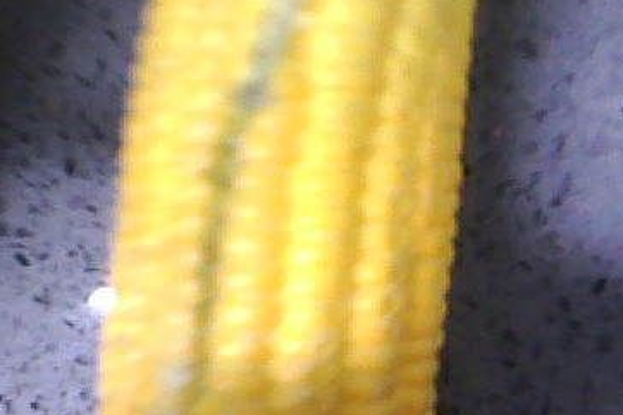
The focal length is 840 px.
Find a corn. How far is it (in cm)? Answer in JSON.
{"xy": [291, 169], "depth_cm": 9.5}
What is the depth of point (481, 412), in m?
0.138
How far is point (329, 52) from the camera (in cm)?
9.5
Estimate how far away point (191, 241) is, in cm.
9.6
